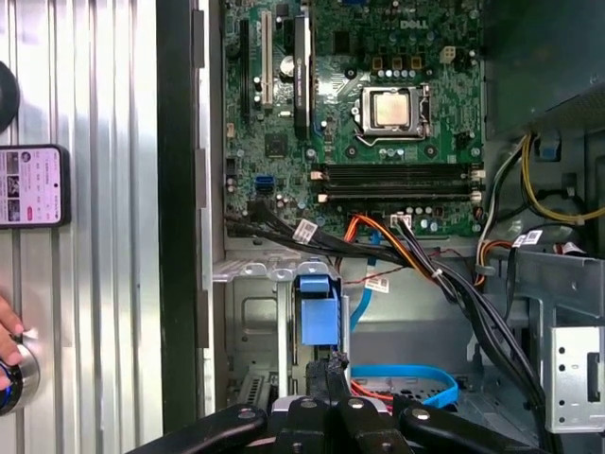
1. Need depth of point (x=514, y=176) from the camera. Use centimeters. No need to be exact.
36 centimeters
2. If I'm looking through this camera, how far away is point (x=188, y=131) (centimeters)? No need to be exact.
20 centimeters
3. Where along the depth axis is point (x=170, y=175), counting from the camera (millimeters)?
196 millimeters
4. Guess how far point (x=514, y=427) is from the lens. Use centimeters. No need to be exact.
29 centimeters
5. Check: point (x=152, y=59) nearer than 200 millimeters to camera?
nope
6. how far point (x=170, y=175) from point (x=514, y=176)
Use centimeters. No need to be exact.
32 centimeters
